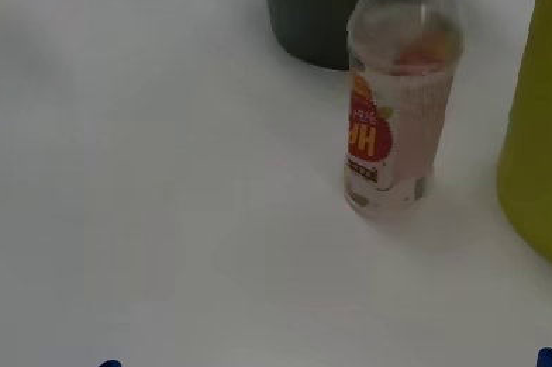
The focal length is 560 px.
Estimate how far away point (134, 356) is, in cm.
33.8
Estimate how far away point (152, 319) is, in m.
0.35
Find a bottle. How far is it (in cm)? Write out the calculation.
Position in the image: (396, 100)
Endpoints: (350, 60), (455, 63)
Apparent size = sqrt((455 - 350)^2 + (63 - 60)^2) = 105 px
Actual size: about 5.9 cm
Distance = focal length * actual size / apparent size = 560 * 5.9 / 105 = 31.5 cm
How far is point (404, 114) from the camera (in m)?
0.33
